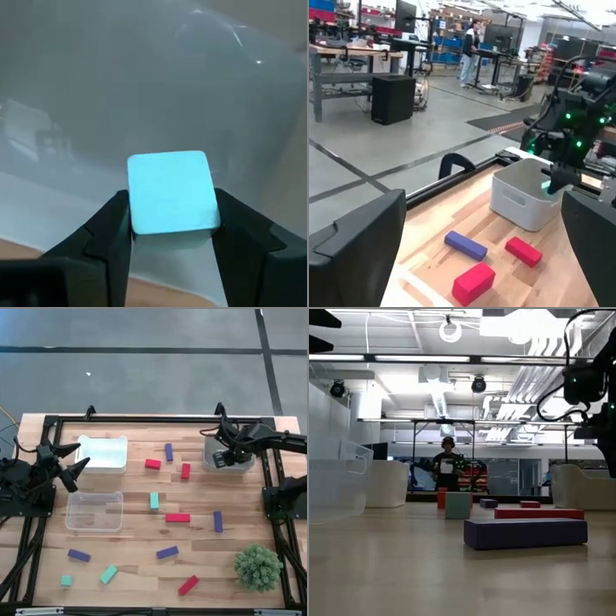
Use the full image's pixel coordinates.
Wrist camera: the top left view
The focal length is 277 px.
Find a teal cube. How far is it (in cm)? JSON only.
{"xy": [173, 192], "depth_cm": 9.0}
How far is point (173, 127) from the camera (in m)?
0.165
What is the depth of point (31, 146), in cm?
16.0
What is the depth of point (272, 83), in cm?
16.4
